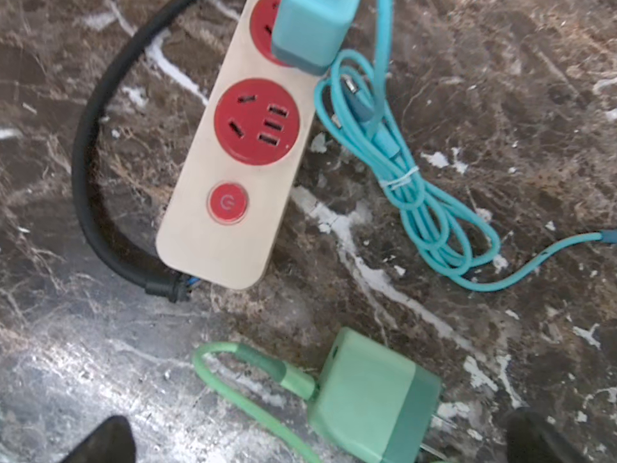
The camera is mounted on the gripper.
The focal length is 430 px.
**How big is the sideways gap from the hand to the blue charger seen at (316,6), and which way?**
0.3 centimetres to the left

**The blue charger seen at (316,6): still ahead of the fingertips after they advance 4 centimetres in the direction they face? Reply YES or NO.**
YES

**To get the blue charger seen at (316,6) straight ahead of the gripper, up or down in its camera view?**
up

